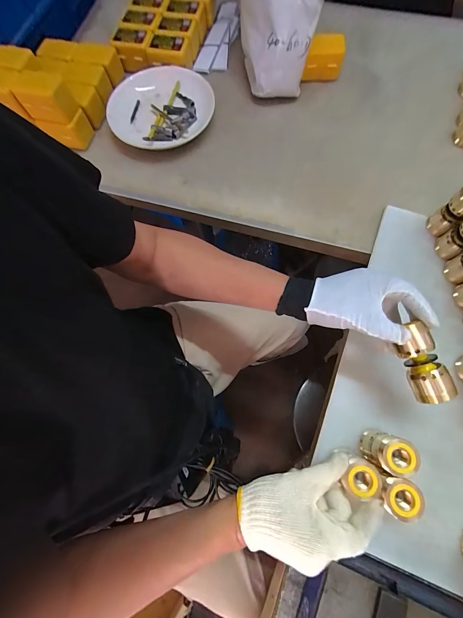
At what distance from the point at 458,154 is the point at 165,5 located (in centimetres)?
65.7

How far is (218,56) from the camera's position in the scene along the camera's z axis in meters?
0.570

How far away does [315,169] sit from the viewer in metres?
0.474

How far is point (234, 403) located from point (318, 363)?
0.362 metres

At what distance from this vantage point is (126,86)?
538mm

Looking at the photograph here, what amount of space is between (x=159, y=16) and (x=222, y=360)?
2.320 feet

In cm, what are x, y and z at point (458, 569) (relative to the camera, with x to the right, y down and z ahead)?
(27.8, 31.8, 34.1)

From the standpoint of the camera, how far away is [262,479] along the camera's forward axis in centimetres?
32.4

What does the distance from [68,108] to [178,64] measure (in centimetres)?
23.0

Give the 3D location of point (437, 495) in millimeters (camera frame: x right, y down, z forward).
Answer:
(269, 243, 364)

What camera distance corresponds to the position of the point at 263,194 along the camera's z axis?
49.3 centimetres

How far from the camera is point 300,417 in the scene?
1.055m

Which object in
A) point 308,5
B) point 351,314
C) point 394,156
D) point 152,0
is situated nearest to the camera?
point 351,314

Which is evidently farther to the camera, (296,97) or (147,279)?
(296,97)

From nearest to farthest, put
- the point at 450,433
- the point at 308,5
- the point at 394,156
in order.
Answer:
the point at 450,433 < the point at 308,5 < the point at 394,156

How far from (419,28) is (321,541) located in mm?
925

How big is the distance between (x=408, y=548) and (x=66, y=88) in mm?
871

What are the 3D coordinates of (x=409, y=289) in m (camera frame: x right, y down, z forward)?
(0.200, -0.022, 0.313)

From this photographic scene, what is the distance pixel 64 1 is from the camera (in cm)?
64.1

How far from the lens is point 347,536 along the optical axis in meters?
0.277

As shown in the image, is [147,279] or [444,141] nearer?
[147,279]

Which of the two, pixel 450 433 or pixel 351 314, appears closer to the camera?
pixel 351 314

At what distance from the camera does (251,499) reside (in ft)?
1.017
